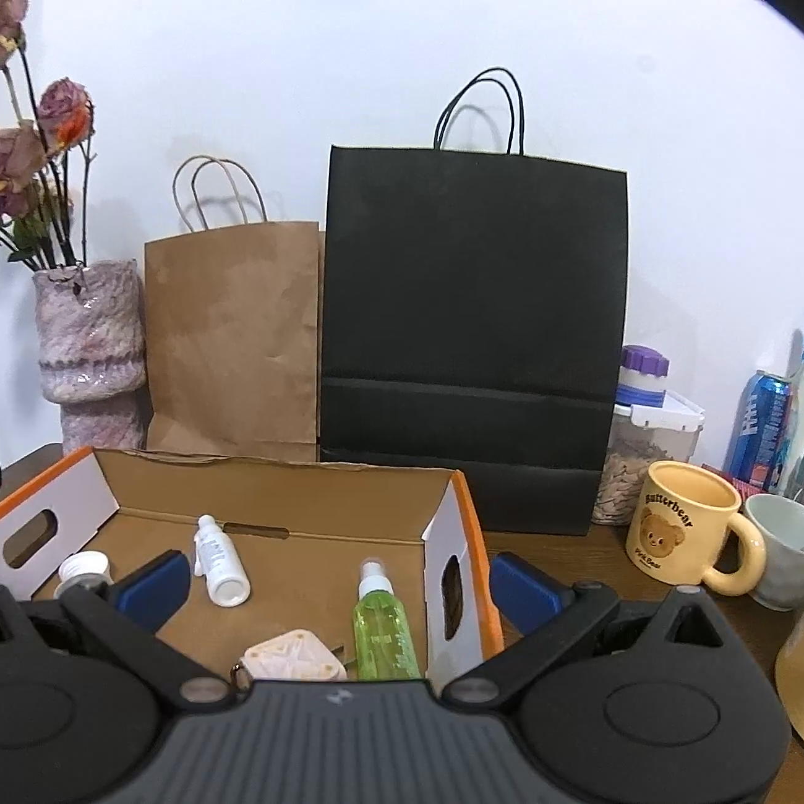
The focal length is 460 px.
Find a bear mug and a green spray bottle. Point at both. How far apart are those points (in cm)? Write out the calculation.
Bear mug: pixel (687, 526), depth: about 28.5 cm
Green spray bottle: pixel (384, 625), depth: about 25.6 cm
Offset in the image plane: about 25.3 cm
Depth offset = 28.5 - 25.6 = 2.9 cm
Straight-line distance = sqrt(offset in the image plane^2 + depth offset^2) = sqrt(25.3^2 + 2.9^2) = 25.5 cm
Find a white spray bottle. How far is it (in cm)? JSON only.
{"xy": [220, 560], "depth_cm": 30.5}
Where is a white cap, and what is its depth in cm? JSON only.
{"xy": [84, 566], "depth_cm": 30.0}
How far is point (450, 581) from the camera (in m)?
0.27
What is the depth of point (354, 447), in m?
0.41
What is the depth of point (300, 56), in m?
0.38
